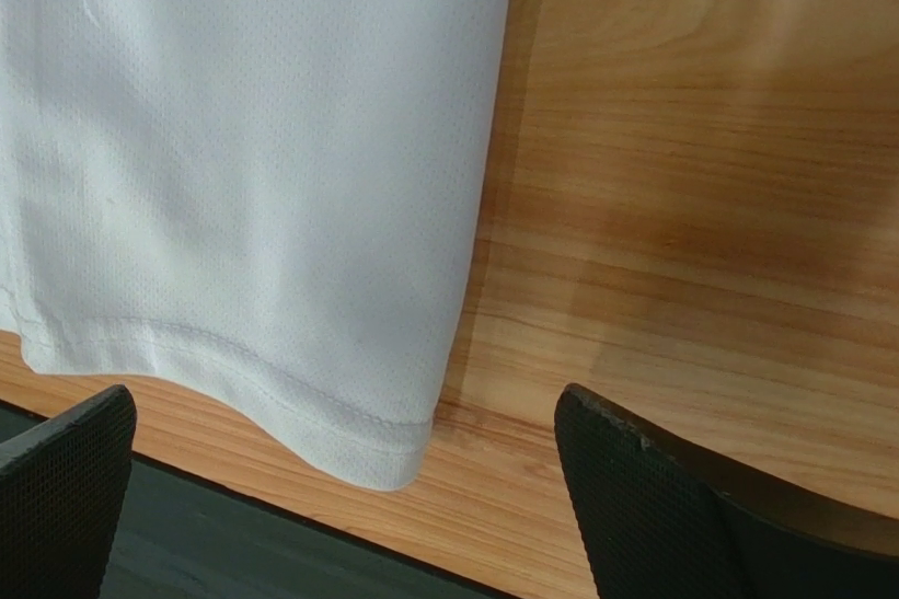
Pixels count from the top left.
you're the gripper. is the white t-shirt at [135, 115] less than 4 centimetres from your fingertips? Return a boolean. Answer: False
